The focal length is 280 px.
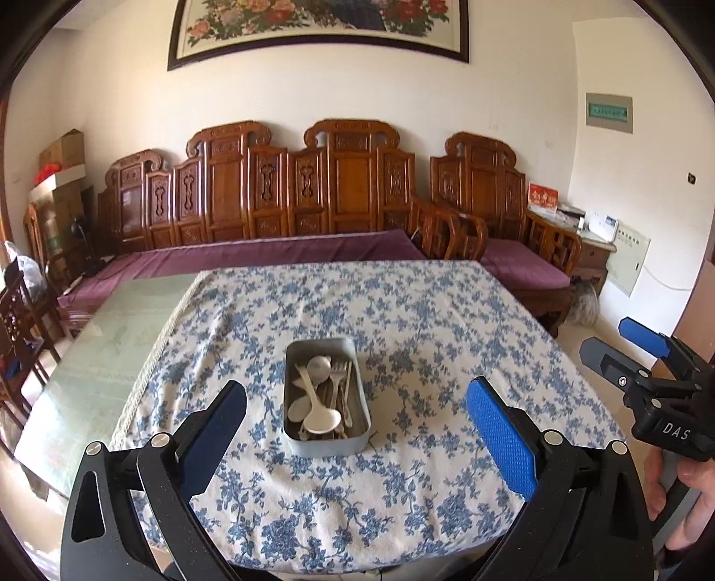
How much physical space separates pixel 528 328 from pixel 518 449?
0.694 metres

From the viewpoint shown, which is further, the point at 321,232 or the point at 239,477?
the point at 321,232

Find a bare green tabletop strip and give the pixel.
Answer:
(103, 340)

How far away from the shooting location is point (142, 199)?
1.235 m

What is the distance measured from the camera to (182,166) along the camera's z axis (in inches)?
48.22

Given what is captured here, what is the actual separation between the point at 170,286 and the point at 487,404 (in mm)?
943

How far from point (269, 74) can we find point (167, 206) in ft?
3.197

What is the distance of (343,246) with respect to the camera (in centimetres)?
131.9

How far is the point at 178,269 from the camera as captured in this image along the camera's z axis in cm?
111.1

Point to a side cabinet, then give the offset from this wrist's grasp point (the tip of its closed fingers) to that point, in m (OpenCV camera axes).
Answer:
(590, 250), offset (1.453, -0.367, 1.095)

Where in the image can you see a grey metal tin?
[326,440]

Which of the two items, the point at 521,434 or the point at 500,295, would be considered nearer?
the point at 521,434

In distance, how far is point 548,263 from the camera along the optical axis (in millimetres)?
1262

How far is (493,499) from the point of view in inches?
11.26

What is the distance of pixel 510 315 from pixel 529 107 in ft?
5.502

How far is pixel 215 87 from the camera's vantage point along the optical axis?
1.049 meters

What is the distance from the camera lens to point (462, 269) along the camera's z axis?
2.965ft

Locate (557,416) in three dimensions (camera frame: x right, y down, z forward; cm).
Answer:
(39.0, 21.8, 39.5)

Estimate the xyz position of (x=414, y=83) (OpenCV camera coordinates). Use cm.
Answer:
(33.5, -127.5, 118.6)

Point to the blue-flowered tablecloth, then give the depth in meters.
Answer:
(402, 322), 0.644 meters

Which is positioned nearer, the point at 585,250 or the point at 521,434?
the point at 521,434
